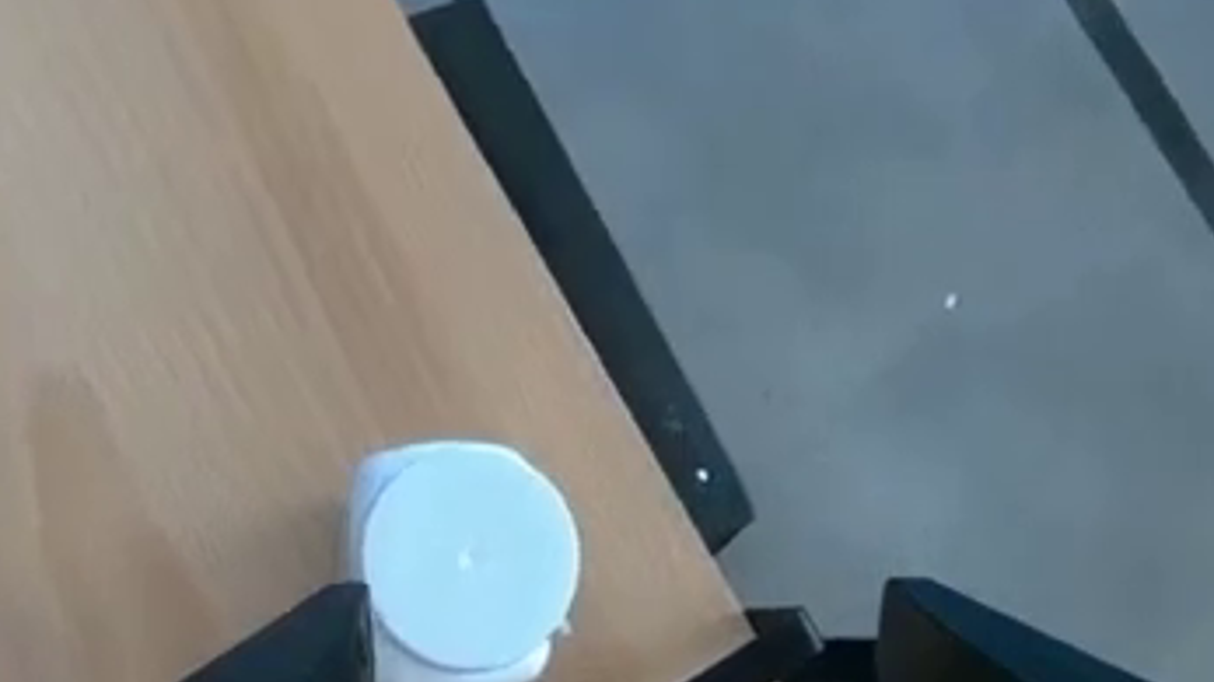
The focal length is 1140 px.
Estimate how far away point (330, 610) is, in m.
0.098
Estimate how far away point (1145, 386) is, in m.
1.577
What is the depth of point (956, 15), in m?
1.610
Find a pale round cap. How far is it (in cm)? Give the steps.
Pixel: (470, 522)
Edges: (362, 561), (579, 561)
Size in the image = 579 − 362 = 217 px
True size ≈ 3.8 cm
Distance = focal length × true size ÷ size in the image = 1140 × 3.8 ÷ 217 = 20.0 cm
